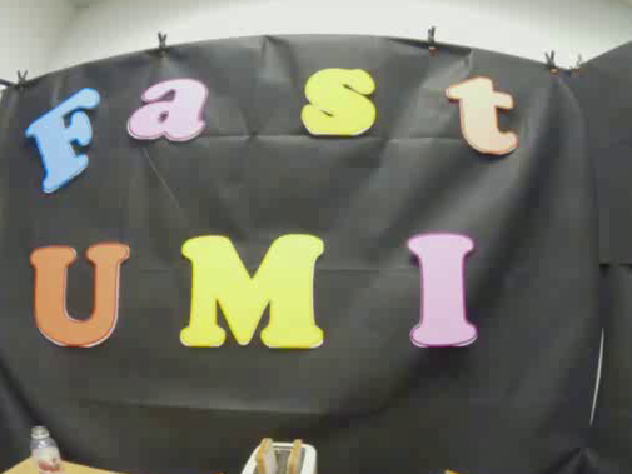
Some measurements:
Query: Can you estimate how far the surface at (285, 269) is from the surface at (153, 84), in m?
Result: 0.782 m.
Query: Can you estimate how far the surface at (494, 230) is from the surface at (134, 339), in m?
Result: 0.954 m.
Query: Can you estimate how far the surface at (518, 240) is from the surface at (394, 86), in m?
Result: 0.591 m.
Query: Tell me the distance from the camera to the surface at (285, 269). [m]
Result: 0.985 m.
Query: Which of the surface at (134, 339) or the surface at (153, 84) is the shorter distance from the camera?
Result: The surface at (134, 339).
